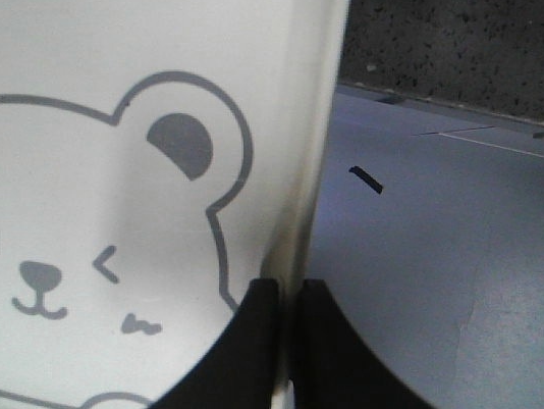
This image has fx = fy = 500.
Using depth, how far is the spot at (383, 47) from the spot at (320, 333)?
0.154 m
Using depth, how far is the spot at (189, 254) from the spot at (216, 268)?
0.008 m
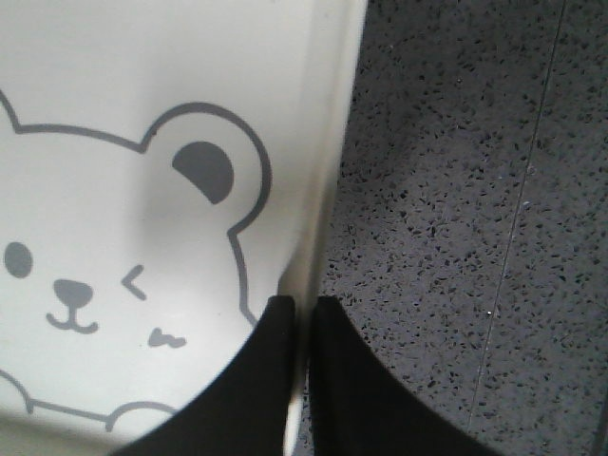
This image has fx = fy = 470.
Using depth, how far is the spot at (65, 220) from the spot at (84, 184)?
0.013 m
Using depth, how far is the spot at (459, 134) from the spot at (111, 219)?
0.150 m
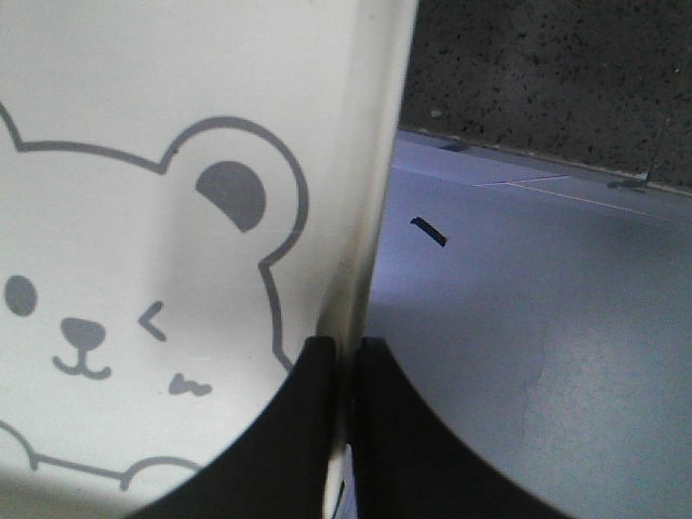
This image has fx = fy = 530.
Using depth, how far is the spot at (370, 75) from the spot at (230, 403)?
0.088 m
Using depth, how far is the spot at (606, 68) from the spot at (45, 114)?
0.190 m
